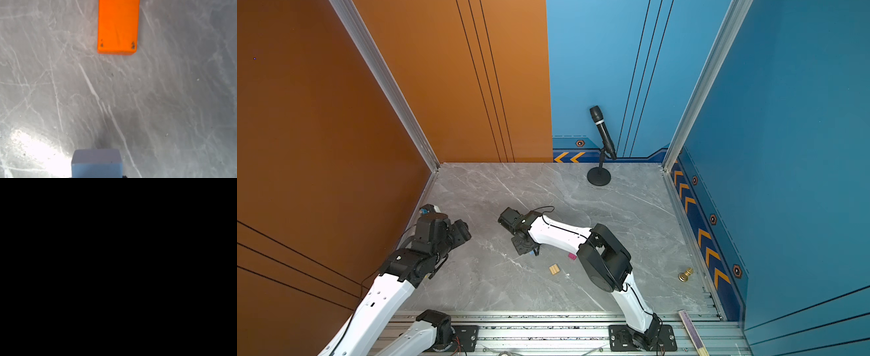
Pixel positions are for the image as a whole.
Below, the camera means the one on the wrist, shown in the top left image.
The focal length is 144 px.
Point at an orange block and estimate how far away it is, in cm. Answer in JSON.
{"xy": [117, 16], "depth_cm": 10.2}
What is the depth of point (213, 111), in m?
0.130
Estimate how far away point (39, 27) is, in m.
0.113
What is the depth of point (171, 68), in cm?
12.3
